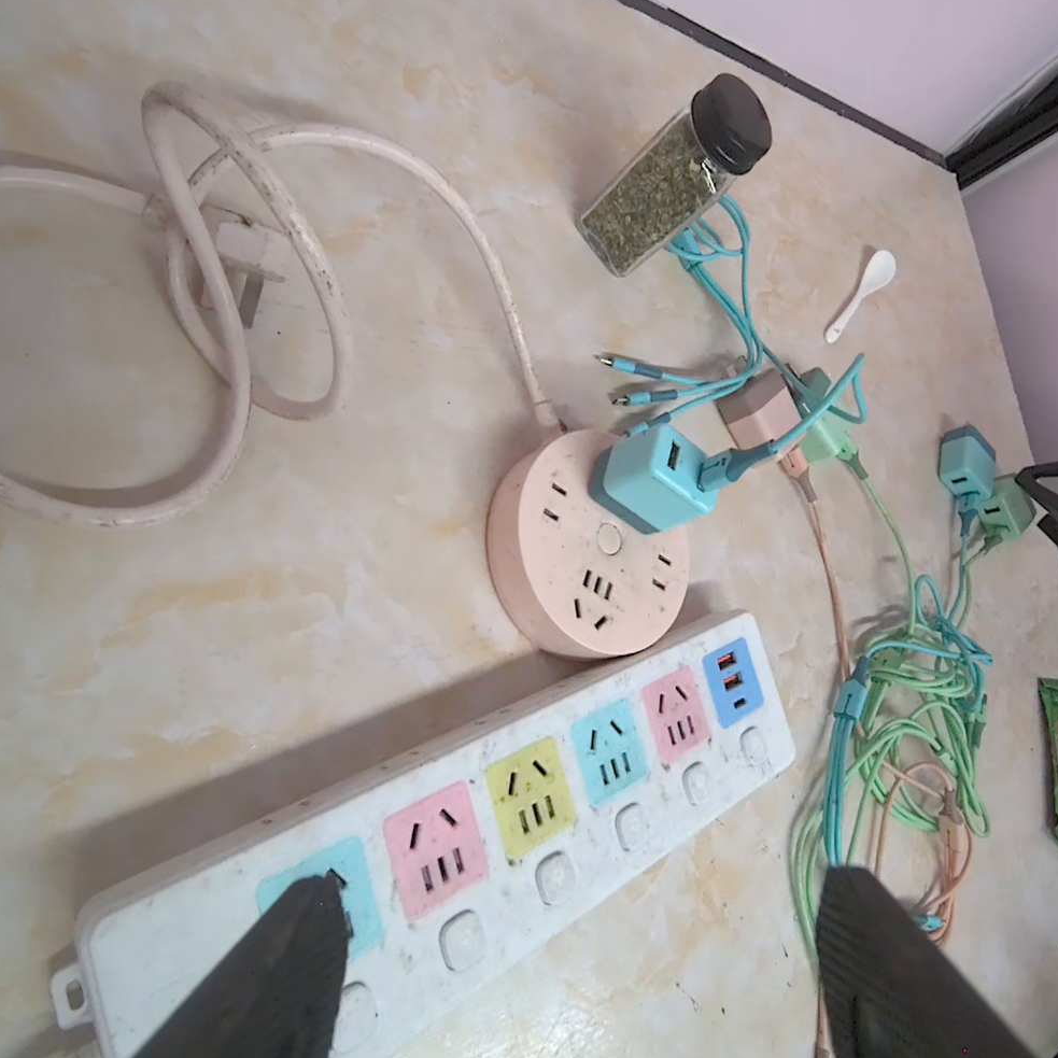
Q: In a horizontally mirrored copy of this shot, the spice jar sits on which side of the power strip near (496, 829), left or right?
A. right B. left
A: B
Q: Seen from the camera, in which direction would pushing the spice jar sideways first bring it nearer to the power strip: right or left?
A. left B. right
A: A
Q: Using screen coordinates where y increases downward, is the dy needed to move a cursor from the power strip to the spice jar negative or positive?
A. positive B. negative
A: B
